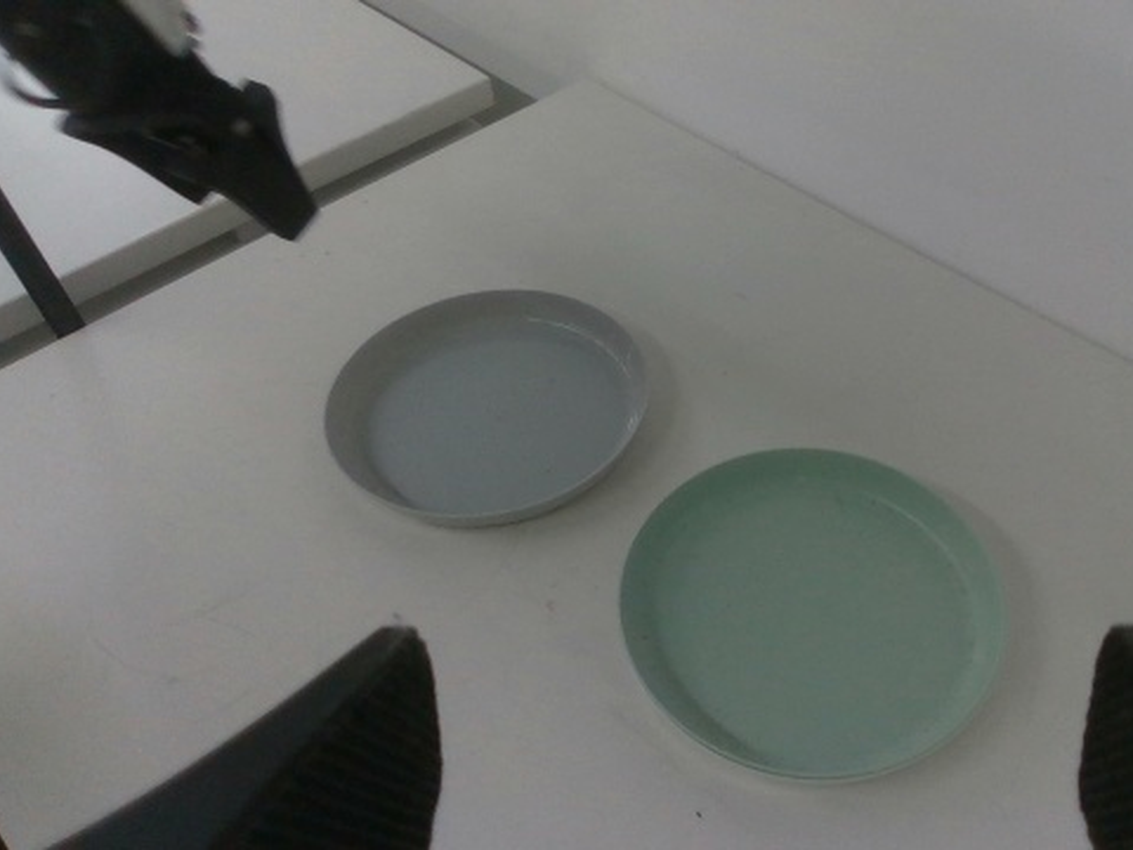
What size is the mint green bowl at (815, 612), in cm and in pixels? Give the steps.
True size ≈ 18.8 cm
Opposite edges: (621, 615), (1004, 615)
Size in pixels = 1004 − 621 = 383 px
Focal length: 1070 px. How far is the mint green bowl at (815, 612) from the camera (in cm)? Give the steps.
Distance = focal length × true size / size in pixels = 1070 × 18.8 / 383 = 52.5 cm
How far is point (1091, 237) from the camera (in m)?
0.628
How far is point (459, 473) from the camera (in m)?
0.603
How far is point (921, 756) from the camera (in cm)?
47.7
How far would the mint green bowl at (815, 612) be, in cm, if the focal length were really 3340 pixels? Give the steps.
Distance = focal length × true size / size in pixels = 3340 × 18.8 / 383 = 163.9 cm
